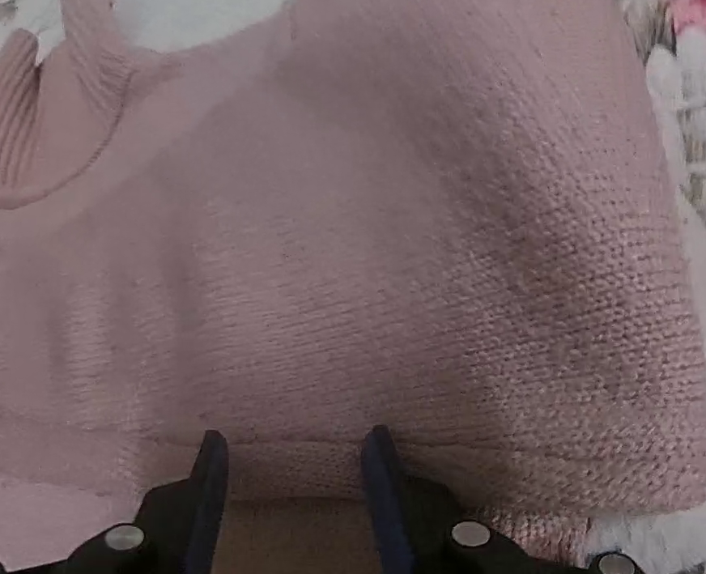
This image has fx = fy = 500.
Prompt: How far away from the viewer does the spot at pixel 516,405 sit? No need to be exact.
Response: approx. 9 centimetres

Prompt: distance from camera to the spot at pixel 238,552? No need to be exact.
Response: approx. 11 centimetres

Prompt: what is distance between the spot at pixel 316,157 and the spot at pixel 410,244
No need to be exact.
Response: approx. 4 centimetres

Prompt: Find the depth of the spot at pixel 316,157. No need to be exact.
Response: approx. 14 centimetres

